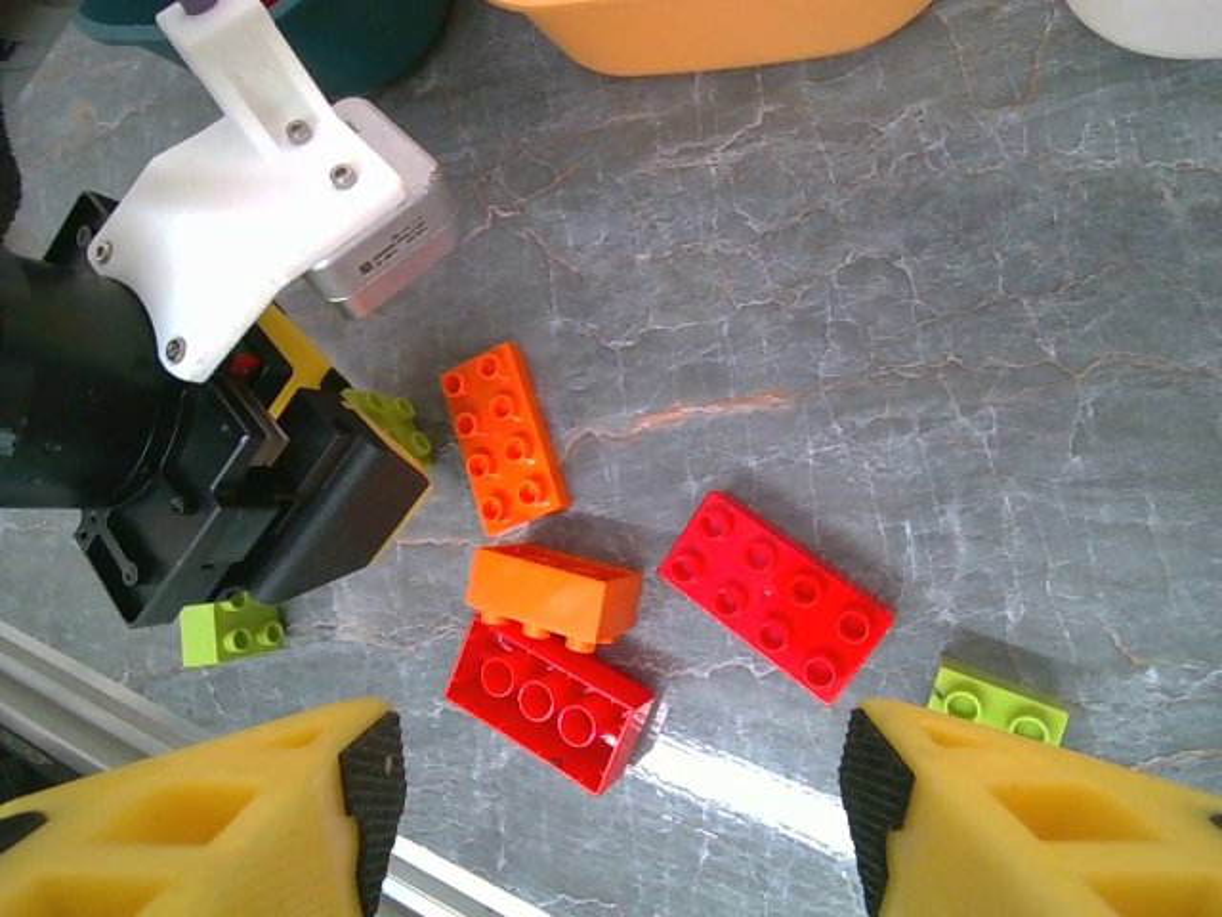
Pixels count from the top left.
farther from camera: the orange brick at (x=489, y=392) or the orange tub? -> Looks like the orange brick.
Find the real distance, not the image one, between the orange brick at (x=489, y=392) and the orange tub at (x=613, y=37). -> That's roughly 122 mm.
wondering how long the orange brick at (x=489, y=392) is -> 61 mm, roughly.
